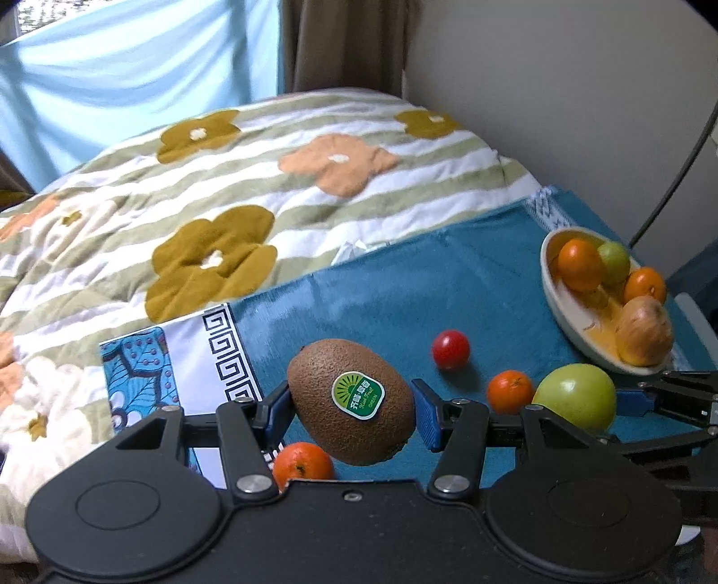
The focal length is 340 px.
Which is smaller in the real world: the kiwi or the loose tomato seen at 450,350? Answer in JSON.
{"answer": "loose tomato"}
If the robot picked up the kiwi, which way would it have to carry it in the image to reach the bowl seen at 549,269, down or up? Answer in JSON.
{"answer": "up"}
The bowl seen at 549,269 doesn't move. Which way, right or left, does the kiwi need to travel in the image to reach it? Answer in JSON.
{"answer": "right"}
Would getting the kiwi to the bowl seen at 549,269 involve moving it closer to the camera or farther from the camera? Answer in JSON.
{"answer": "farther"}
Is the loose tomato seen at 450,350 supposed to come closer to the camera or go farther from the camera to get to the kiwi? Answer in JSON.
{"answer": "closer"}
